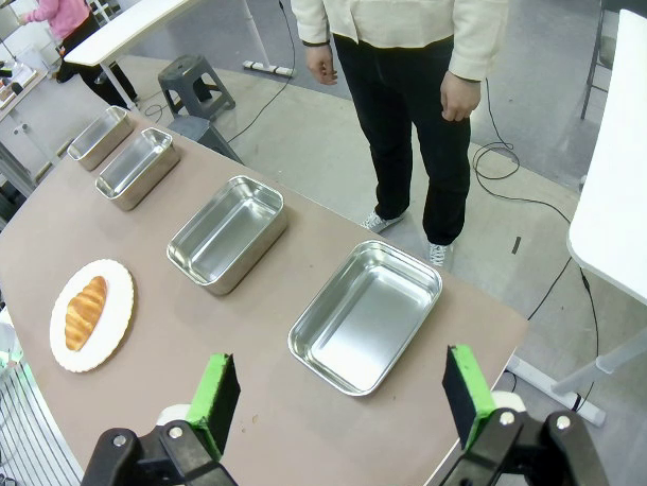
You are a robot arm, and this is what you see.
**From where this photo was taken, how far away is the point at (474, 170)? Measure in m. Digits only.**
1.71

**The point at (270, 48) or the point at (494, 67), which one's closer?**
point at (494, 67)

**Find the depth of the point at (490, 281). Measure in m. Digits only.**
1.41

